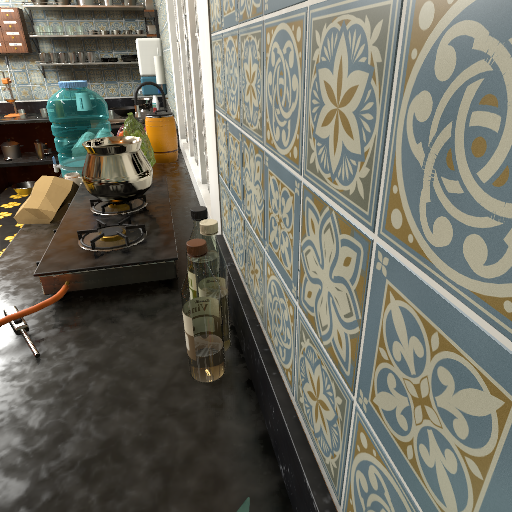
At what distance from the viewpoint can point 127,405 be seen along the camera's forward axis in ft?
2.292

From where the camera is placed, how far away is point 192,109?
1.778 meters

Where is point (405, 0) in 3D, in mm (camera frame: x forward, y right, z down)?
(214, 79, -135)

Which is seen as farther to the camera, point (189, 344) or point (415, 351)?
point (189, 344)

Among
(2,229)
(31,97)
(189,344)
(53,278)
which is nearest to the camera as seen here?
(189,344)

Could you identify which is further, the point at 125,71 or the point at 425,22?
the point at 125,71

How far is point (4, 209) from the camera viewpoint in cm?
396.5

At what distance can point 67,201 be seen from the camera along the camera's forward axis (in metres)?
1.560

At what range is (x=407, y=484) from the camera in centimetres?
27.0

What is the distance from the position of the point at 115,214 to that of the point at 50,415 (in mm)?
737

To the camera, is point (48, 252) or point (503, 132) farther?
point (48, 252)

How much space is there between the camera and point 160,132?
2189mm

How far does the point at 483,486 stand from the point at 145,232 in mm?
1053

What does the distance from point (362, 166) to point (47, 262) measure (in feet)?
3.067

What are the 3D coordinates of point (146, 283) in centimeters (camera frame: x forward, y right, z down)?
(107.2, -29.0, 7.3)

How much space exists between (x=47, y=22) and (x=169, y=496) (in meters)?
4.930

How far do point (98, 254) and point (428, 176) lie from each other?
3.158 feet

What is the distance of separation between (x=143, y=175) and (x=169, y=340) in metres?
0.637

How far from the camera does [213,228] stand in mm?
706

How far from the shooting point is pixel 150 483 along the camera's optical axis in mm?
571

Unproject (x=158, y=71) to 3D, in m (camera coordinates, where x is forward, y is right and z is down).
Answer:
(3.502, -0.842, -1.594)

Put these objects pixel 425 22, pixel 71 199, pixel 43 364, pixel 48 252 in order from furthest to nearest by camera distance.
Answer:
pixel 71 199 → pixel 48 252 → pixel 43 364 → pixel 425 22

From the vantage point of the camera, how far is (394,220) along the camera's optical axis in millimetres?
248
